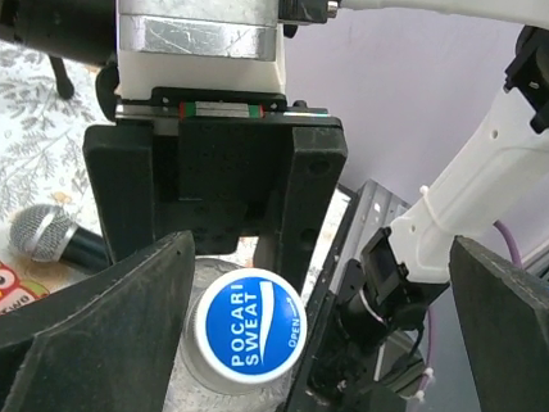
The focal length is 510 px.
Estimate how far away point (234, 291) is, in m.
0.13
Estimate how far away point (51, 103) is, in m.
0.58
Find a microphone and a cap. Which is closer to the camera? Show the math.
Microphone: pixel (45, 234), depth: about 41.7 cm
Cap: pixel (248, 320), depth: about 12.5 cm
Comparison: 12.5 < 41.7
Answer: cap
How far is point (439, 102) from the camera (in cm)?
72.9
